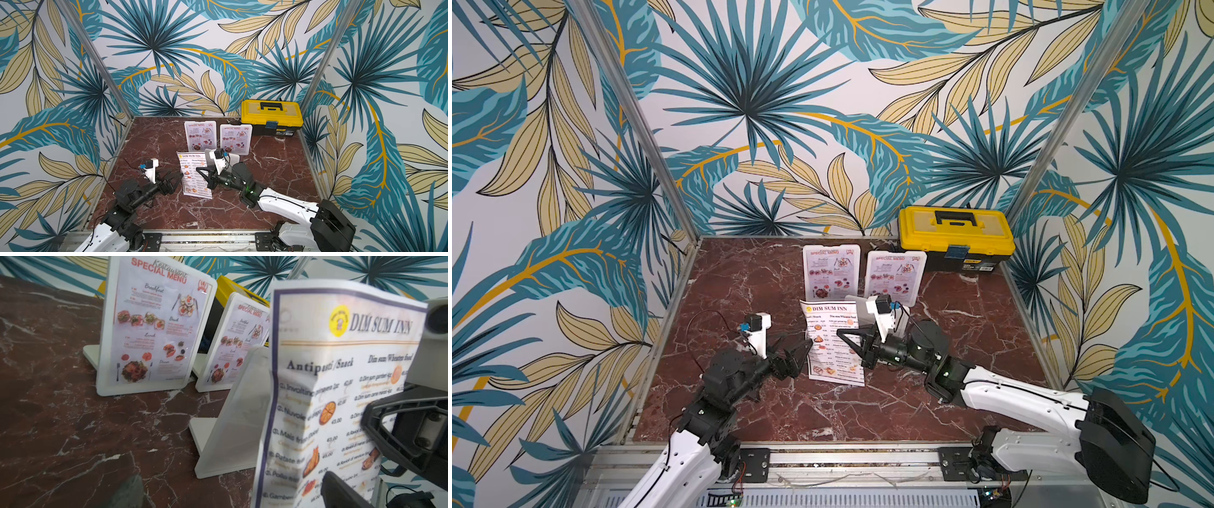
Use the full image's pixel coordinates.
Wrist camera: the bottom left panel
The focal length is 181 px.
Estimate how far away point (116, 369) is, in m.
0.29
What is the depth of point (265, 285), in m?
0.81
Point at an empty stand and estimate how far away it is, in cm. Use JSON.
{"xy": [234, 417], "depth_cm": 26.2}
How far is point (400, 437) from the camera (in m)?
0.15
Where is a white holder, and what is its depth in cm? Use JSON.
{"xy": [108, 328], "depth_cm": 25.2}
